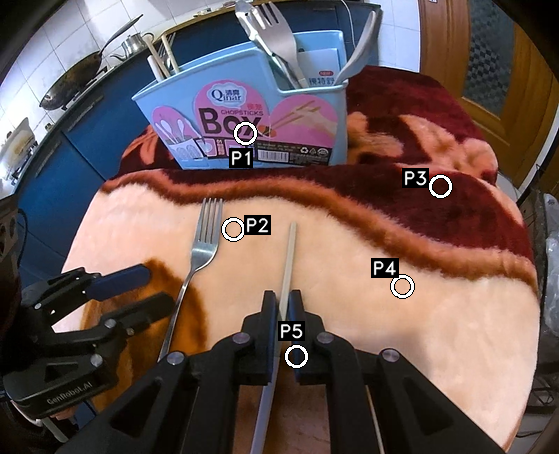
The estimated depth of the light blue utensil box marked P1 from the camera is 15 cm.
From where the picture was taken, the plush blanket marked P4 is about 11 cm away.
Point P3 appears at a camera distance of 13 cm.
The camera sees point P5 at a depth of 7 cm.
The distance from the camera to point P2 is 15 cm.
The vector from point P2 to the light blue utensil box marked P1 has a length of 8 cm.
